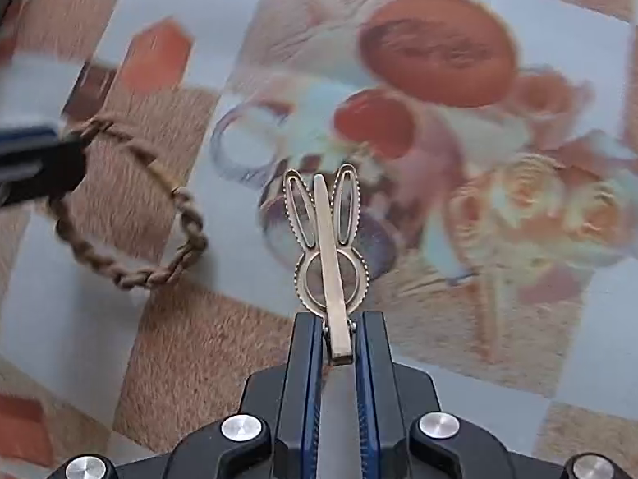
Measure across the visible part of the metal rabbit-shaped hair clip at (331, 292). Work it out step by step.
Real size ≈ 5.1 cm
Edge pixels: (319, 173), (339, 363)
Apparent size = sqrt((339 - 319)^2 + (363 - 173)^2) = 191 px
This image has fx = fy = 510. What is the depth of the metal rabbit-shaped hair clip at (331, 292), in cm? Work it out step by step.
Distance from the camera = focal length * real size / apparent size = 510 * 5.1 / 191 = 13.6 cm
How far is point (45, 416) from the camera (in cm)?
16.1
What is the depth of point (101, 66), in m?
0.184
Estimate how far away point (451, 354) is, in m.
0.139
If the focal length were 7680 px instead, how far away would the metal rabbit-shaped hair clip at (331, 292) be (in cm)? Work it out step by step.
Distance from the camera = focal length * real size / apparent size = 7680 * 5.1 / 191 = 205.1 cm
